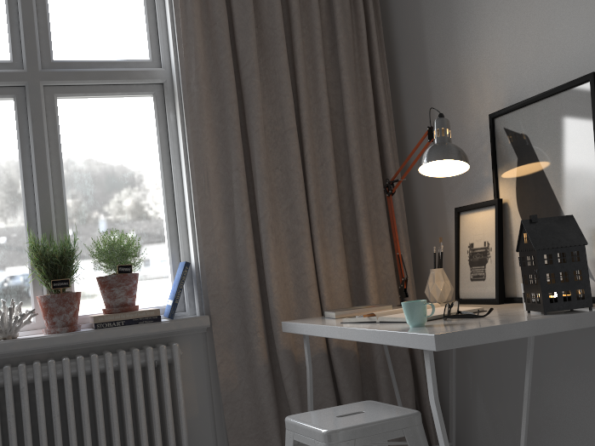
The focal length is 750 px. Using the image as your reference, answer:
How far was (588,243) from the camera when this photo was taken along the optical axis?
204cm

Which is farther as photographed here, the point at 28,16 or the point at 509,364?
the point at 28,16

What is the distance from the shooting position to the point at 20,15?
2.84m

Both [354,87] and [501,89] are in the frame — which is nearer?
[501,89]

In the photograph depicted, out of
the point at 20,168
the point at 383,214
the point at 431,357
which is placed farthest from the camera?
the point at 383,214

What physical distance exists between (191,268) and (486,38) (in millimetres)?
1378

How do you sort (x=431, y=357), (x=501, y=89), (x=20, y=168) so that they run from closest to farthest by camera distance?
(x=431, y=357), (x=501, y=89), (x=20, y=168)

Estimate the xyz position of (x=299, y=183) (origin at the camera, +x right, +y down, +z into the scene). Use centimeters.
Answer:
(1, -15, 291)

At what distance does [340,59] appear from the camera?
302 centimetres

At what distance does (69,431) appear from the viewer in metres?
2.56

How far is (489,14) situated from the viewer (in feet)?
8.25

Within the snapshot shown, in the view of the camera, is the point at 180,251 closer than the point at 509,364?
No

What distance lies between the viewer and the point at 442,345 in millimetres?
1664

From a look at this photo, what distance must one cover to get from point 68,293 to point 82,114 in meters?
0.72

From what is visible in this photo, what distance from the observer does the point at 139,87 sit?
9.80 ft

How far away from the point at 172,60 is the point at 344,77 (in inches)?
26.9

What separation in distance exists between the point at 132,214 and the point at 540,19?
1642 mm

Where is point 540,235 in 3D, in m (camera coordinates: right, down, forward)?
(0.60, 0.03, 1.87)

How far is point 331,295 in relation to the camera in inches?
114

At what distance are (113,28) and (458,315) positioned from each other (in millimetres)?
1847

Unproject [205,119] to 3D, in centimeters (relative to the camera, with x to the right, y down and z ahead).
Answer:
(-35, -39, 285)

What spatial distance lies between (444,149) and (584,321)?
2.58ft

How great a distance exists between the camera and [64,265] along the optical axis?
2.69 m
